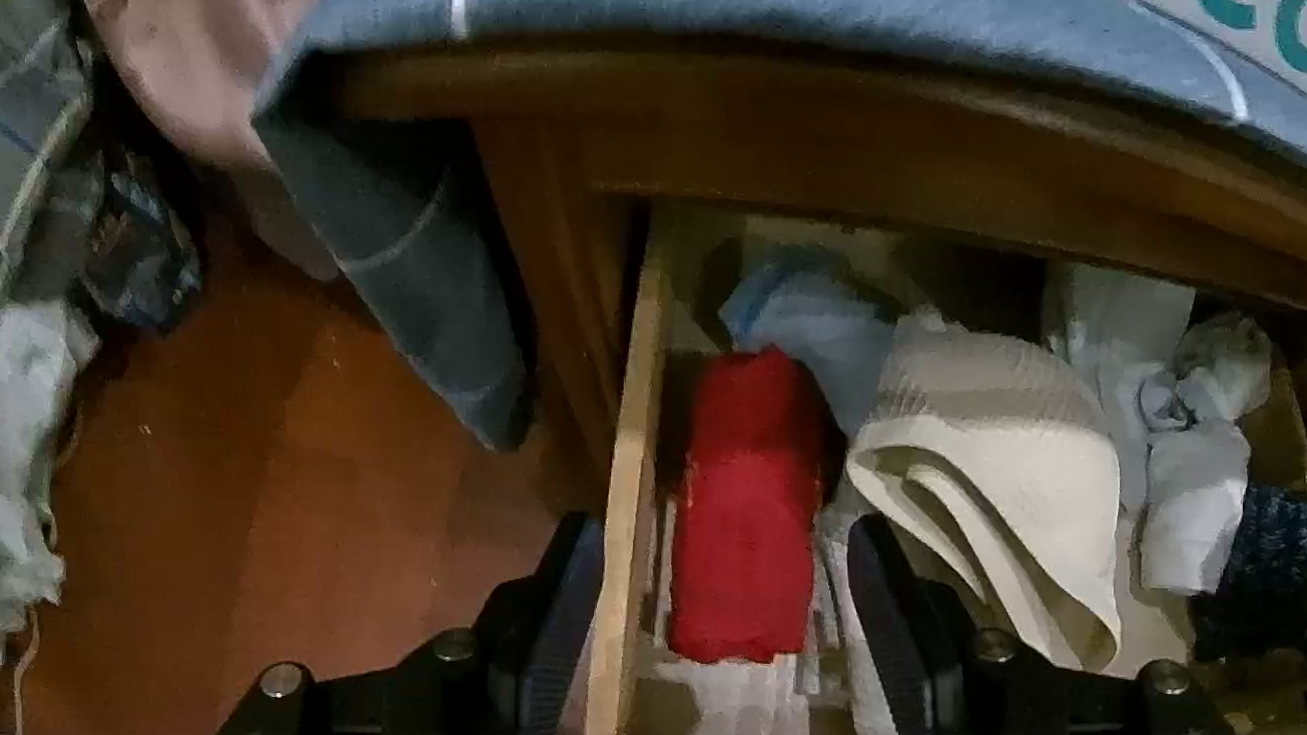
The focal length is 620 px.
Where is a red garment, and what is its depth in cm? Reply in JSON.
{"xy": [758, 422], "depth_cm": 23.7}
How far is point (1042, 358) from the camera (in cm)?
21.4
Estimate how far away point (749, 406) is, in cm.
23.8
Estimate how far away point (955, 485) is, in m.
0.178
